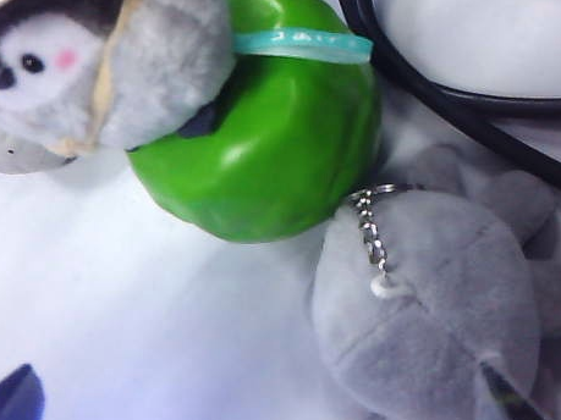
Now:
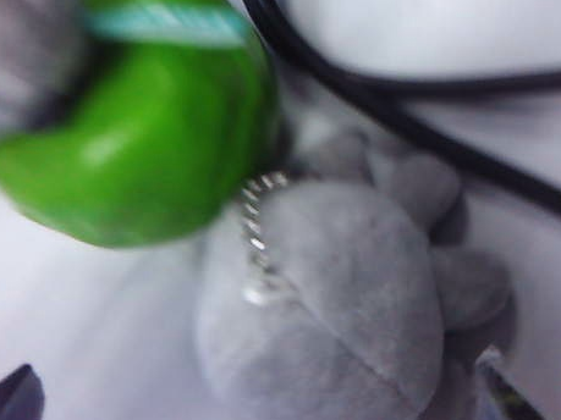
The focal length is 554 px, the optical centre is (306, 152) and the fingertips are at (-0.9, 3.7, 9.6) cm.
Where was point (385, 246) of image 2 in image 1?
[491, 254]
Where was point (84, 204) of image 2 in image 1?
[220, 200]
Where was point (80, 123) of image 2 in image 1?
[221, 128]
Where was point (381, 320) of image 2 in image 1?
[489, 320]
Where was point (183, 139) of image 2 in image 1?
[307, 146]
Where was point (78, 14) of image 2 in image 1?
[232, 33]
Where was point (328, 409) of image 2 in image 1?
[439, 395]
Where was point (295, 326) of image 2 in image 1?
[411, 319]
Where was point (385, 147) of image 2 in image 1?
[479, 163]
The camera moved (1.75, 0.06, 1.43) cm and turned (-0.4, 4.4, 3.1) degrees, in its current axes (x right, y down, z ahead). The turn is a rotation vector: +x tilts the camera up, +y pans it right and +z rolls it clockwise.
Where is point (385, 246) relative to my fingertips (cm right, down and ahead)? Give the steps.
Match in image 1: (491, 254)
Lens distortion: small
With the camera's turn undone = (491, 254) rotated by (0.4, -4.4, -3.1) degrees = (450, 239)
Disparity in x = 450 - 385 = 65 px
Pixels from centre = 450 - 306 = 144 px
Depth = (focal length * move right - pixels from centre * move ahead) / disparity = (554 * 1.75 - 144 * 1.43) / 65 = (969.5 - 205.92) / 65 = 763.58 / 65 = 11.7 cm
Right of the camera = (x - centre x) * depth / focal length = (385 - 306) * 11.7 / 554 = 1.7 cm
Down from the camera = (y - centre y) * depth / focal length = (246 - 152) * 11.7 / 554 = 2.0 cm
Offset = (right, down, depth) - fingertips = (1.7, 2.0, 11.7) - (-0.9, 3.7, 9.6) = (2.6, -1.7, 2.1) cm
Between the fingers? no
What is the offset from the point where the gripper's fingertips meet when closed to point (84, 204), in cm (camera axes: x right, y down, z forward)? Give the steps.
Match in image 1: (220, 200)
Lens distortion: small
With the camera's turn undone = (220, 200) rotated by (0.4, -4.4, -3.1) degrees = (179, 203)
Disparity in x = 179 - 84 = 95 px
Pixels from centre = 179 - 306 = -127 px
Depth = (focal length * move right - pixels from centre * move ahead) / disparity = (554 * 1.75 - (-127) * 1.43) / 95 = (969.5 - (-181.61)) / 95 = 1151.11 / 95 = 12.1 cm
Right of the camera = (x - centre x) * depth / focal length = (84 - 306) * 12.1 / 554 = -4.8 cm
Down from the camera = (y - centre y) * depth / focal length = (204 - 152) * 12.1 / 554 = 1.1 cm
Offset = (right, down, depth) - fingertips = (-4.8, 1.1, 12.1) - (-0.9, 3.7, 9.6) = (-3.9, -2.6, 2.5) cm
Between the fingers? no
